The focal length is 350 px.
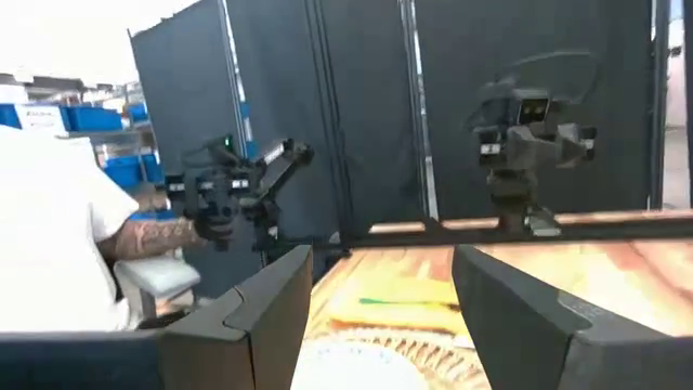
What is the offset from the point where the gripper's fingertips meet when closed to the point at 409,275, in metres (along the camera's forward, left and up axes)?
(0.531, -0.101, -0.127)

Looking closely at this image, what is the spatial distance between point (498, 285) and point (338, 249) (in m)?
0.764

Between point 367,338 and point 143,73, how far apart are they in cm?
230.1

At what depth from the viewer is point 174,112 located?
2.073 metres

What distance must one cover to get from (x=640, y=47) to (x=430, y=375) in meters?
1.447

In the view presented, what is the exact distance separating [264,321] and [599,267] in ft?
2.140

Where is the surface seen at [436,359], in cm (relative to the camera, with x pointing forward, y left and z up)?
(39.7, -10.1, -18.6)

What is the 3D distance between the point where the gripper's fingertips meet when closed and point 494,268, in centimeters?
3.4

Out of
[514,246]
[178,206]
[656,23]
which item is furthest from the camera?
[656,23]

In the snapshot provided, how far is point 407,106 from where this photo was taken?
151.7 cm

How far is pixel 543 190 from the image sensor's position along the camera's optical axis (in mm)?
1401

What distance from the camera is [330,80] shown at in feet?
2.535

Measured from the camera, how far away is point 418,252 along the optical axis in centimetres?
74.6

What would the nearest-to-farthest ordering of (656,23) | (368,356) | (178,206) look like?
(368,356) → (178,206) → (656,23)

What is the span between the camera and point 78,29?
311.5cm

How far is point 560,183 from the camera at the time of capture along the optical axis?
4.516 feet

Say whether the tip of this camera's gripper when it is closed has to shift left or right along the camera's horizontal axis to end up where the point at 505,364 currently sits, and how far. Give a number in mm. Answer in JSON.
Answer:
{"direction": "right", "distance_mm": 24}

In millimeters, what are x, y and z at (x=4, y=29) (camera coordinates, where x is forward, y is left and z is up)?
(2845, 2800, 1353)

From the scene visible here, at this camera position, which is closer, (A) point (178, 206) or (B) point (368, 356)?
(B) point (368, 356)

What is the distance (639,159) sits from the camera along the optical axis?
1.273 meters

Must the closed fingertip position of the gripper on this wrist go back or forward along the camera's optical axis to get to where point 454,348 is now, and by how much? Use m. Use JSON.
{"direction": "forward", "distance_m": 0.303}

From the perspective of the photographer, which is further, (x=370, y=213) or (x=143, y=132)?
(x=143, y=132)

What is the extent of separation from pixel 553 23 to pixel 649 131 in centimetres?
52.1

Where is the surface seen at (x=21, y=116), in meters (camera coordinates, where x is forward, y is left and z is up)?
(2.781, 2.622, 0.637)

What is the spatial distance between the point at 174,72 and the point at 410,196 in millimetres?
1513

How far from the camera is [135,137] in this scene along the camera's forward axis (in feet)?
11.479

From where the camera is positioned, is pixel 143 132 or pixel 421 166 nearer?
pixel 421 166
